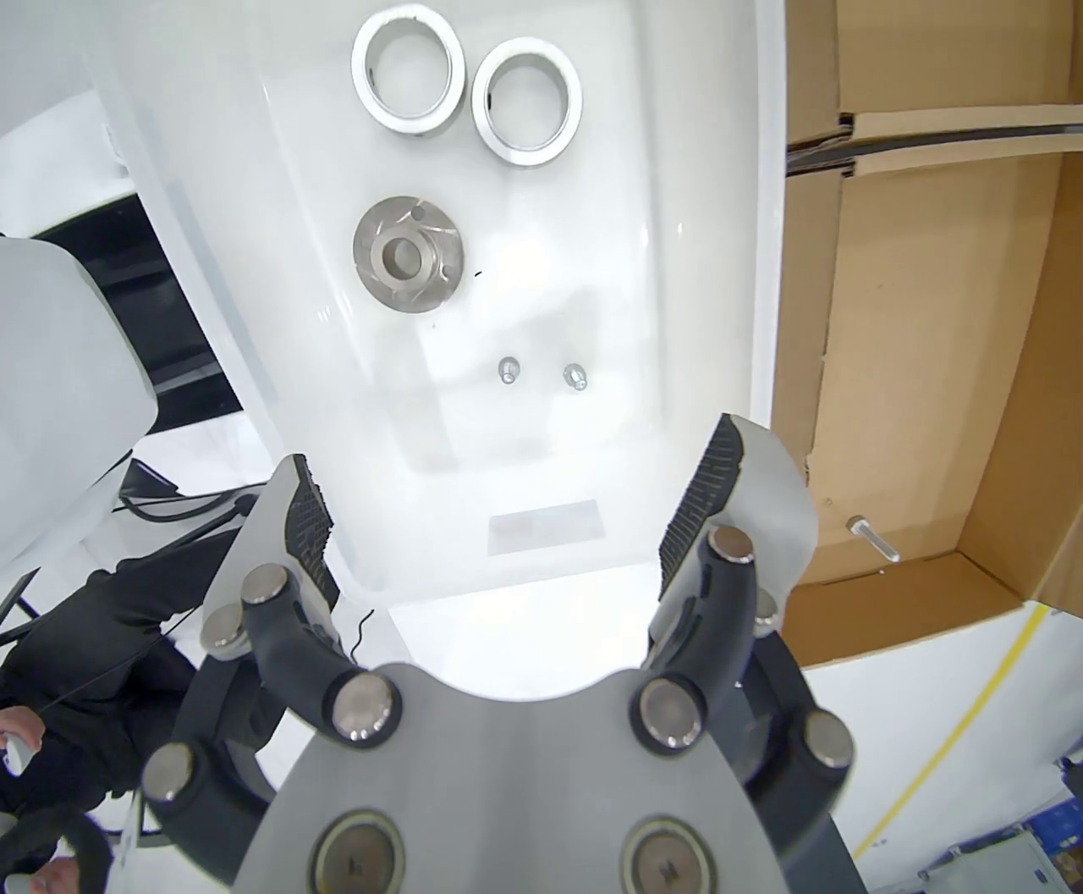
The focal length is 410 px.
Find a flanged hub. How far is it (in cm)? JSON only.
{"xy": [408, 254], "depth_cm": 19.5}
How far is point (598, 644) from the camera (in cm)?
36.0
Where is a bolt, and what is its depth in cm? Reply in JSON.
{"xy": [871, 537], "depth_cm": 28.2}
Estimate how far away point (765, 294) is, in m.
0.132
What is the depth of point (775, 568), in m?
0.083
